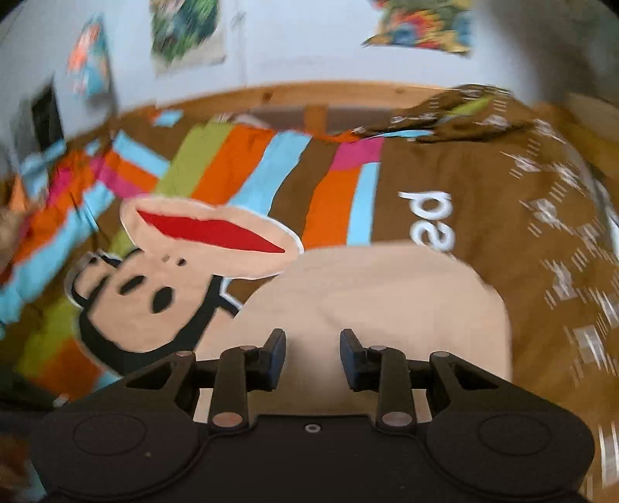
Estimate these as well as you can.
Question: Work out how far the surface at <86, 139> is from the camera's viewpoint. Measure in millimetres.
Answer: I'd estimate 489 mm.

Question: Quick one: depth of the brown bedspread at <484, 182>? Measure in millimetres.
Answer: About 340 mm from the camera.

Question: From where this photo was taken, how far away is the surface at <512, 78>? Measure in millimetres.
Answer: Looks like 416 mm.

